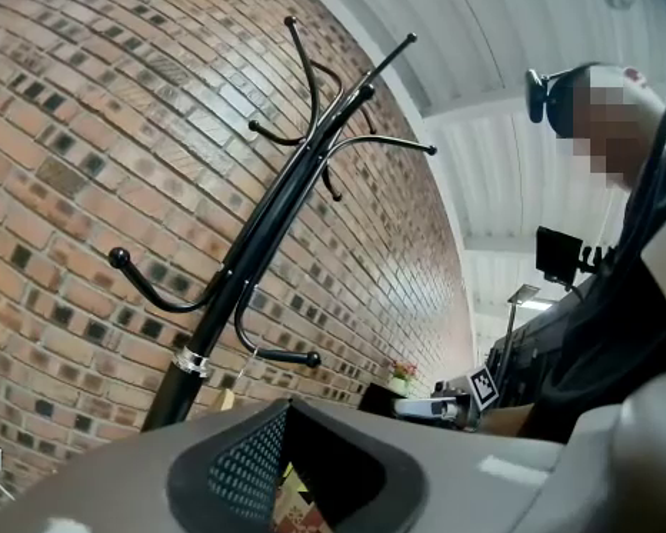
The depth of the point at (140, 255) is 0.34 metres.
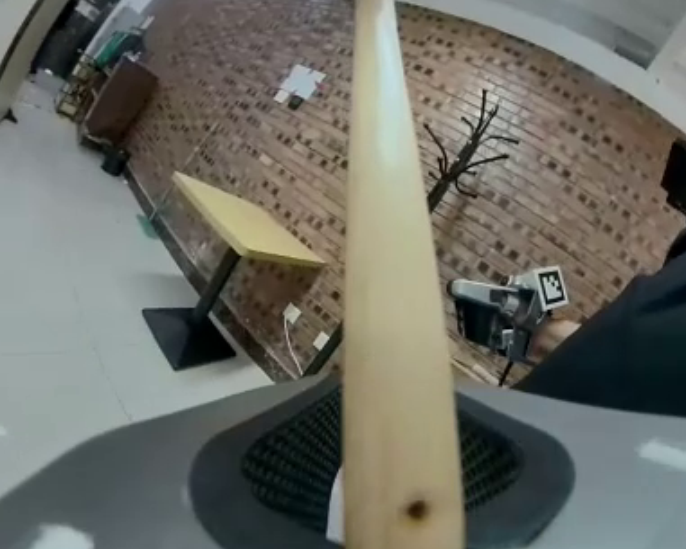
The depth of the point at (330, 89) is 1.46 metres.
